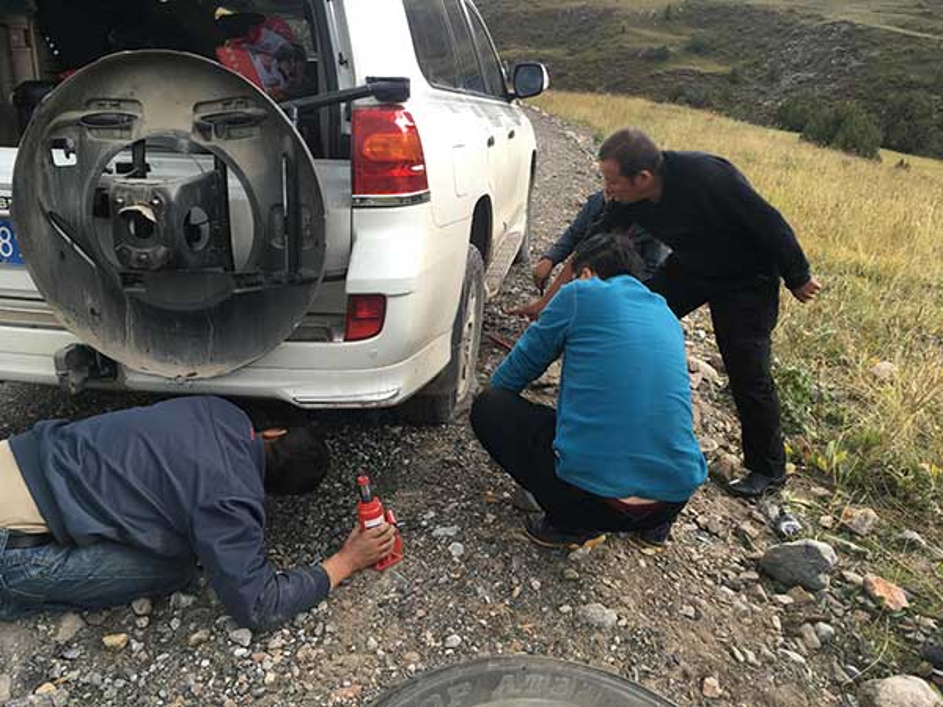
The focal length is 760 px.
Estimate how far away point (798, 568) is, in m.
2.77
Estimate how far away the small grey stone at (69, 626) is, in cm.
232.6
